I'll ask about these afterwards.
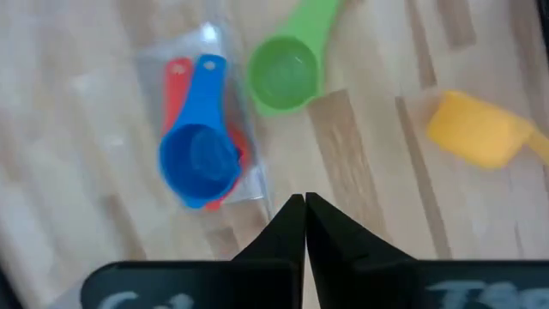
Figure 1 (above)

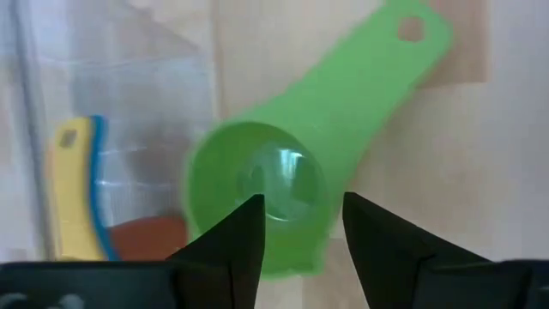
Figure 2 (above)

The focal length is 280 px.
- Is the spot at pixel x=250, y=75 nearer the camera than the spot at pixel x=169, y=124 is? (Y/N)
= Y.
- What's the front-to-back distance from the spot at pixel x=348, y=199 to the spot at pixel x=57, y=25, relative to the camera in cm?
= 10.7
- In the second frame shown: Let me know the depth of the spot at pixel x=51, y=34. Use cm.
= 21.1
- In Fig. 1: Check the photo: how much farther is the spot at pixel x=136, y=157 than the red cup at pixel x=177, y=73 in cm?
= 7.5
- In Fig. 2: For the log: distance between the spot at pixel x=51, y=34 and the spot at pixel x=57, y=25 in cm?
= 1.1
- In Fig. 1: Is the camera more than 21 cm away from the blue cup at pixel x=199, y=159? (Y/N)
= Y.
